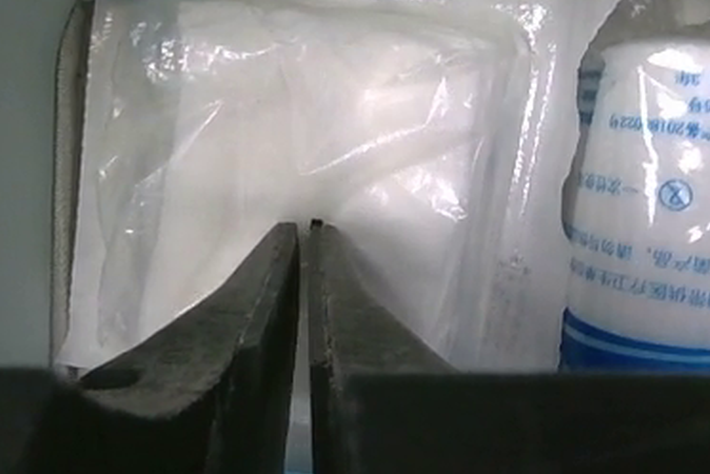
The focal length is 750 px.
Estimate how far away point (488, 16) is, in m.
0.14
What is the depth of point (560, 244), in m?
0.13
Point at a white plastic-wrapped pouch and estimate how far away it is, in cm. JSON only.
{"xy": [316, 105], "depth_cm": 14.4}
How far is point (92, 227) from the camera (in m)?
0.16
